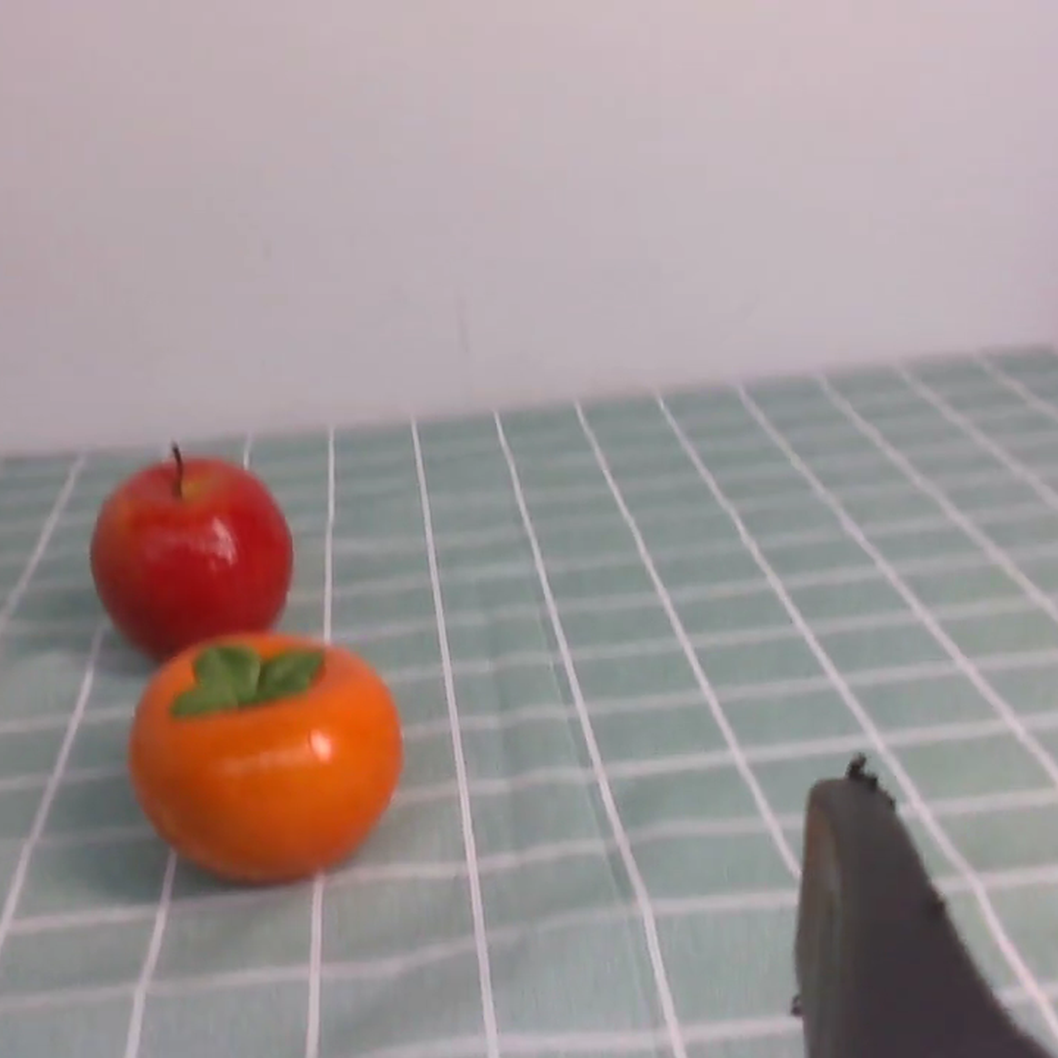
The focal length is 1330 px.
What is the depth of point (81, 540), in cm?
67.5
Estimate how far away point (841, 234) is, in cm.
76.4
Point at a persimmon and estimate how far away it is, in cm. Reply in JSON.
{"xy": [265, 756], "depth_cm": 38.6}
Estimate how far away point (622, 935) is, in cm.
37.6
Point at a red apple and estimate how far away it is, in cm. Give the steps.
Position in the image: (193, 559)
Endpoints: (93, 573), (285, 519)
Apparent size = √((285 - 93)² + (573 - 519)²) = 199 px
Actual size ≈ 7.7 cm
Distance = focal length × actual size / apparent size = 1330 × 7.7 / 199 = 51.5 cm
